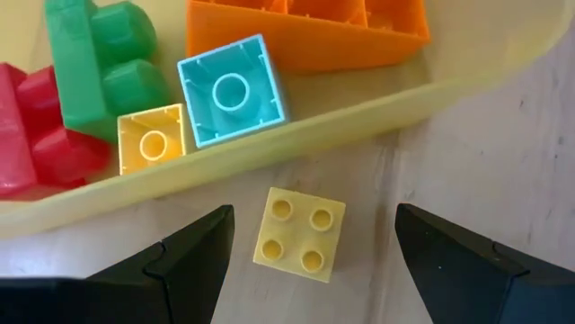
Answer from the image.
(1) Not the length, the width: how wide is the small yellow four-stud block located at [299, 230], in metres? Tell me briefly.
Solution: The estimated width of the small yellow four-stud block located at [299, 230] is 0.032m.
